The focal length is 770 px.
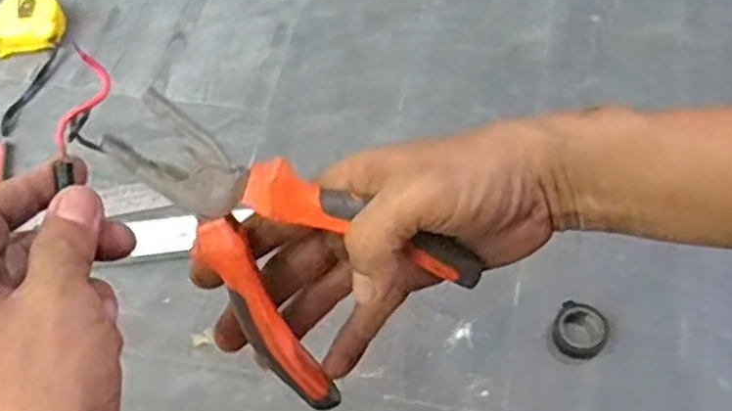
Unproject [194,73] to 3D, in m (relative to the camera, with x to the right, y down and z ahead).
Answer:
(-0.204, -0.156, 0.916)

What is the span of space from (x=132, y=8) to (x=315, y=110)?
11.42 inches

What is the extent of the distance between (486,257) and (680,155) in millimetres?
97

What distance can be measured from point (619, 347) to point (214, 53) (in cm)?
56.5

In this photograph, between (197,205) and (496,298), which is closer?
(197,205)

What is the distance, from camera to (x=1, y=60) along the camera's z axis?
93.9 centimetres

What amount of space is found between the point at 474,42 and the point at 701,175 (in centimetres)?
60.9

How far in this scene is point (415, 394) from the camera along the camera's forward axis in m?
0.69

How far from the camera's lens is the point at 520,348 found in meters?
0.72

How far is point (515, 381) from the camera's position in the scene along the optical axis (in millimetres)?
701

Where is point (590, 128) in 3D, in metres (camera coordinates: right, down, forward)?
(0.097, -0.033, 0.335)

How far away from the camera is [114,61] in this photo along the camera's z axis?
93.2 centimetres

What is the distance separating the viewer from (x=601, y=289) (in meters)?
0.73

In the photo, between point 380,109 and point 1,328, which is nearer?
point 1,328

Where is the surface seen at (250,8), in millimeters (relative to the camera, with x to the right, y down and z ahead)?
(-144, -245, 961)

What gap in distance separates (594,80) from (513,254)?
56.4 cm

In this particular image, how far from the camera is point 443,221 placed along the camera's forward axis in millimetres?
325

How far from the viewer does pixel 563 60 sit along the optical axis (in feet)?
2.91

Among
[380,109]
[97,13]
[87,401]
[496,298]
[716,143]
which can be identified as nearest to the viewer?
[87,401]

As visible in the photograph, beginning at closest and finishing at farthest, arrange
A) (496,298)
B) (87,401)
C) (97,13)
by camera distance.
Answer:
(87,401)
(496,298)
(97,13)

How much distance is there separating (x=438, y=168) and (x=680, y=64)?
0.65m

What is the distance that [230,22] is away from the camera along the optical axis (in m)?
0.95

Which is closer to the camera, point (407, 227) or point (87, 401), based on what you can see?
point (87, 401)
